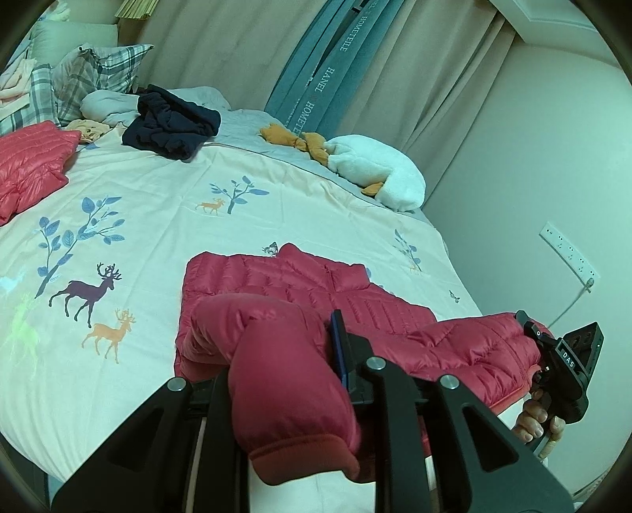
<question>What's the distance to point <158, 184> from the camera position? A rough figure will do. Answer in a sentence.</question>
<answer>The distance from the camera to point <158, 184> is 470 mm.</answer>
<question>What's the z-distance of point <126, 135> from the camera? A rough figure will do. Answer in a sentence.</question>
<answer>The depth at point <126, 135> is 506 mm.</answer>
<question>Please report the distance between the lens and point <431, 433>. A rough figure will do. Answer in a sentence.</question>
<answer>Relative to the camera, point <431, 433> sits at a depth of 59 mm.</answer>
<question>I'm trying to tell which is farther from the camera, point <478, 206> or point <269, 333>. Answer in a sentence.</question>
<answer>Of the two, point <478, 206> and point <269, 333>, the farther is point <478, 206>.</answer>
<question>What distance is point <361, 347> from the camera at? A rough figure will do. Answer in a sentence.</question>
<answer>The camera is separated from point <361, 347> by 95 mm.</answer>
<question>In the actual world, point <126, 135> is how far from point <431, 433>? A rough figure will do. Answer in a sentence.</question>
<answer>Point <126, 135> and point <431, 433> sit about 872 mm from each other.</answer>
